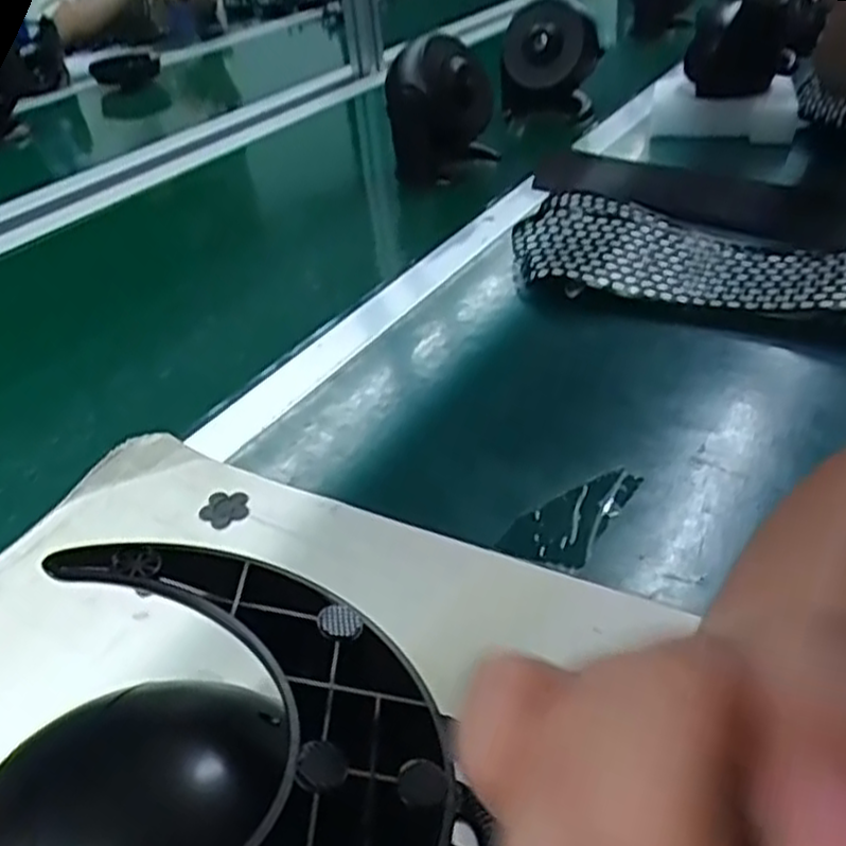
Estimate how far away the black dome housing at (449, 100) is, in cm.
87.5
